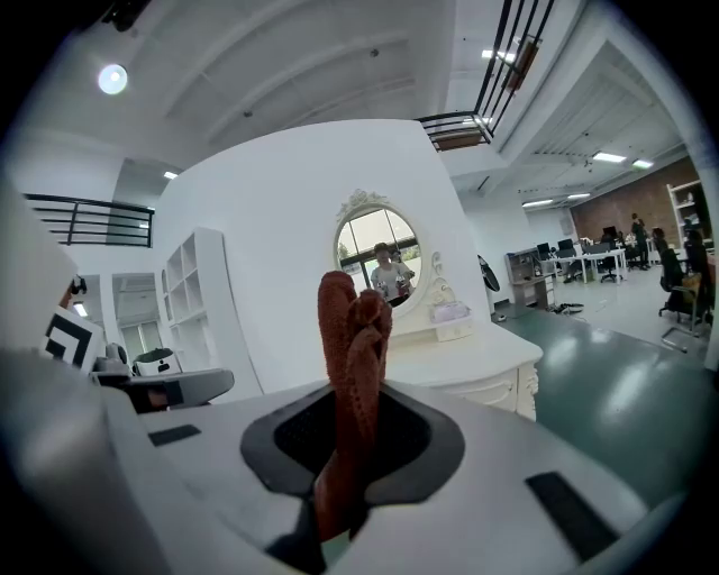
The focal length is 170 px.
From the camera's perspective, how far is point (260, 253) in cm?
104.9

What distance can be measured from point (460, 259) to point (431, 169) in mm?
526

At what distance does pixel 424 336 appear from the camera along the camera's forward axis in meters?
0.775

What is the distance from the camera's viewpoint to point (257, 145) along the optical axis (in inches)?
41.66

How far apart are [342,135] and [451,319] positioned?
1.257 m

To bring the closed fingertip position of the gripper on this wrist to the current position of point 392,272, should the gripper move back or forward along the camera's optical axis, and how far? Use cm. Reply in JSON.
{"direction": "forward", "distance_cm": 77.7}

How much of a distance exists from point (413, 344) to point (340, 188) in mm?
927

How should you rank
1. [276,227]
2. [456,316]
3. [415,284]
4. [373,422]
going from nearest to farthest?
[373,422]
[456,316]
[415,284]
[276,227]

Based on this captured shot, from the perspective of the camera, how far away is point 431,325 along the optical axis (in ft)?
2.337

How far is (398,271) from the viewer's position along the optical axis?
34.42 inches

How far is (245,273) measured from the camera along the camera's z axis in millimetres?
1099

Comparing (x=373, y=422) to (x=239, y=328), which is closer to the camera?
(x=373, y=422)

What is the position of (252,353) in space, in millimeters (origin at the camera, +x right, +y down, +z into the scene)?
(-817, 477, 1125)

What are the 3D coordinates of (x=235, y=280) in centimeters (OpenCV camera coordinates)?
(-95.5, -7.9, 113.5)

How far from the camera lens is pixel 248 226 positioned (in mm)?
1072

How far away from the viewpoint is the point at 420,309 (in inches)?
31.81

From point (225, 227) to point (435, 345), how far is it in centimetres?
169.7

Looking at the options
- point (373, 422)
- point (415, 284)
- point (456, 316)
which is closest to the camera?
point (373, 422)

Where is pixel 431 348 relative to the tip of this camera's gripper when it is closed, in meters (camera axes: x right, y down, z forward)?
(0.315, 0.197, 0.569)

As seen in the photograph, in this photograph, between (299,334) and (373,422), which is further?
(299,334)

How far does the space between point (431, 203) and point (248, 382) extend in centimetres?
170.5

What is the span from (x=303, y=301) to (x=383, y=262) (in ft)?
1.665

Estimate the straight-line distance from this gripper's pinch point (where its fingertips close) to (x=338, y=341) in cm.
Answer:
3.0

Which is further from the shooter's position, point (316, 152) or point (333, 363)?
point (316, 152)

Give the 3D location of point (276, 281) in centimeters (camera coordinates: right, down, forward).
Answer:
(-52.6, -5.8, 101.5)

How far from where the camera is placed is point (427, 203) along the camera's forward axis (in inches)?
30.99

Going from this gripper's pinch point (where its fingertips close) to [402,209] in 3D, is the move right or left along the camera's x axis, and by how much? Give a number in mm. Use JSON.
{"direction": "right", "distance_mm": 221}
